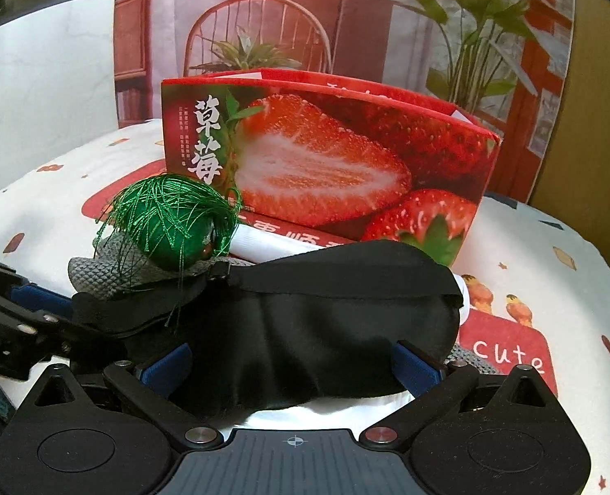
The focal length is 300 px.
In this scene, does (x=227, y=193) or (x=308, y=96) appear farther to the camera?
(x=227, y=193)

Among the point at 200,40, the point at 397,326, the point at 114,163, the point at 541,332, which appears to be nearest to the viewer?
the point at 397,326

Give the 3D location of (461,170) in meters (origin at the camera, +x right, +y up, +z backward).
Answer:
(0.119, 0.060, -0.205)

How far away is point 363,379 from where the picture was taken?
124 millimetres

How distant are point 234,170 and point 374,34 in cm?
49.6

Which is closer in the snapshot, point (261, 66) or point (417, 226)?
point (417, 226)

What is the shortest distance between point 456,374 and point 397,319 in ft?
0.228

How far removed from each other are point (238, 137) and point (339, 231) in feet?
0.404

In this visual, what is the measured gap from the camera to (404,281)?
0.161 metres

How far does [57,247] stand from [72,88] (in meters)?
1.044

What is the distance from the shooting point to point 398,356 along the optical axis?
0.117 meters

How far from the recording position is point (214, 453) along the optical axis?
0.152 feet

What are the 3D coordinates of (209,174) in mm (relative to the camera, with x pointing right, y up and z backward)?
(-93, 74, -285)

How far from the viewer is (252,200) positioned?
0.935 ft

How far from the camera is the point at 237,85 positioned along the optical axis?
0.227 metres

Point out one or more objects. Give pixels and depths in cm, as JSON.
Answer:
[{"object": "printed backdrop", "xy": [347, 29], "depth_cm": 52.7}, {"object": "black eye mask", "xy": [327, 322], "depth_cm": 14.6}, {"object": "red strawberry box", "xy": [327, 151], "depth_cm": 23.6}]

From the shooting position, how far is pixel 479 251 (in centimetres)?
29.1

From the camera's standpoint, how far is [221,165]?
27.6cm
